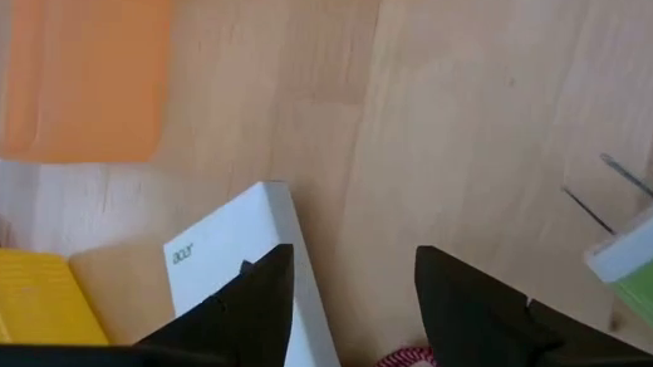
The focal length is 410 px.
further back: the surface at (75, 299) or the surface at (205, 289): the surface at (75, 299)
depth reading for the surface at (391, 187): 6.3 in
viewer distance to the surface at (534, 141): 5.3 in
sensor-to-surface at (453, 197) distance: 5.8 in
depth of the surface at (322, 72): 7.1 in
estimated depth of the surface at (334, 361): 5.9 in
